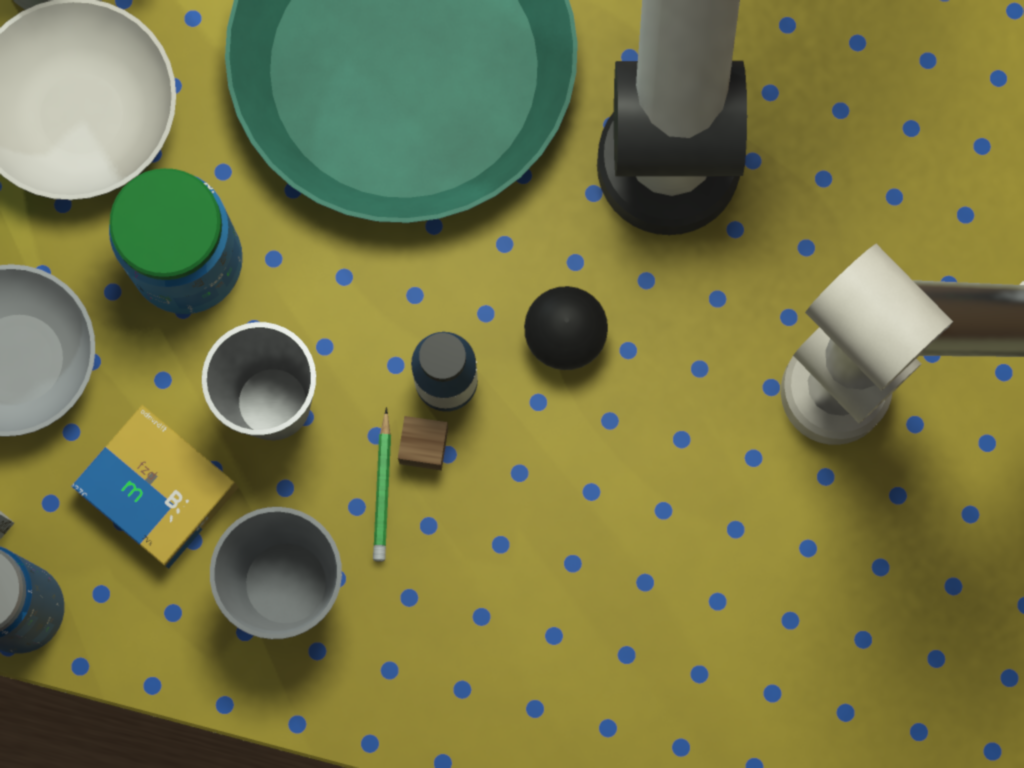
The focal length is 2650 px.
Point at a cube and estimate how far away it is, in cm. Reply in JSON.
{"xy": [423, 443], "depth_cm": 177.7}
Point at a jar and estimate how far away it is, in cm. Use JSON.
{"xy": [175, 240], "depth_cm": 170.9}
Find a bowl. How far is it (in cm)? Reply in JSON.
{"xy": [81, 98], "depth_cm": 184.3}
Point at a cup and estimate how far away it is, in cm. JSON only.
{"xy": [260, 380], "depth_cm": 181.0}
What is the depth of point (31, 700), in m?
2.41
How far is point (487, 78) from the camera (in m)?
1.84
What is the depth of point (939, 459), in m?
1.80
